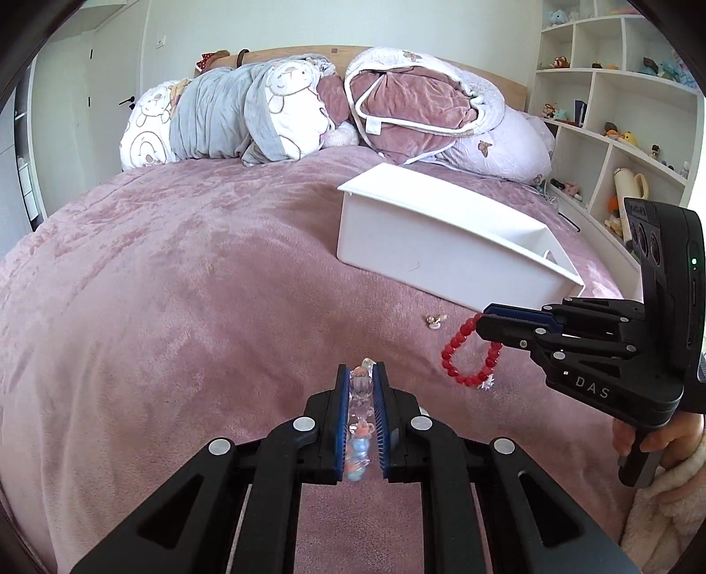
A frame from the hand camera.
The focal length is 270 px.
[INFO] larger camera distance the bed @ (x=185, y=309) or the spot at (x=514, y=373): The spot at (x=514, y=373).
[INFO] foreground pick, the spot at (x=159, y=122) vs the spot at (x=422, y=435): The spot at (x=422, y=435).
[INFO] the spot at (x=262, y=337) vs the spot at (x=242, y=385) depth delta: 3.3cm.
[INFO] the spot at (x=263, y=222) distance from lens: 32.1cm.
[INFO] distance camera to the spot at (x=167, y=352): 16.1cm.
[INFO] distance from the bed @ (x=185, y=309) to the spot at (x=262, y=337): 7.2cm.
